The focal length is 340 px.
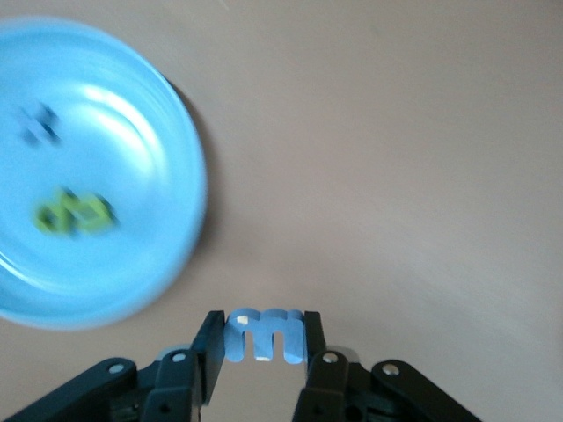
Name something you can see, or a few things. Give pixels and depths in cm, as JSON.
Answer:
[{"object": "blue plate", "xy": [88, 177], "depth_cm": 24.1}, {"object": "green letter", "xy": [75, 214], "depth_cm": 23.9}, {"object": "dark blue letter", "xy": [38, 122], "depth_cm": 23.6}]

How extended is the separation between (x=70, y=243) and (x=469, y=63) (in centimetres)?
31.7

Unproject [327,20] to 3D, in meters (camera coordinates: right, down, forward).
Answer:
(0.031, -0.139, 0.242)

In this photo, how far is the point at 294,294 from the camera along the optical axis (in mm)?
258

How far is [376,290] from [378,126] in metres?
0.123

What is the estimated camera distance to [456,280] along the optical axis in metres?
0.260

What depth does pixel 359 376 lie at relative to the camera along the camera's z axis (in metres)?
0.115

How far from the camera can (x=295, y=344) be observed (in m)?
0.144

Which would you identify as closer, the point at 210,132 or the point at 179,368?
the point at 179,368

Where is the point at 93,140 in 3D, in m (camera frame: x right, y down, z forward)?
(-0.135, -0.053, 0.239)

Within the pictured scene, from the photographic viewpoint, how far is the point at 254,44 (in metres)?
0.242

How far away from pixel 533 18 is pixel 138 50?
28.5 cm

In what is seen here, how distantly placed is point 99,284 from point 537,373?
1.121 ft

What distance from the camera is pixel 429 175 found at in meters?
0.253

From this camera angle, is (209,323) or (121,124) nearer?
(209,323)

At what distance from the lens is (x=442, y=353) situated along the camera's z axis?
10.44 inches

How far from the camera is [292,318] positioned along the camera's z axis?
144 mm
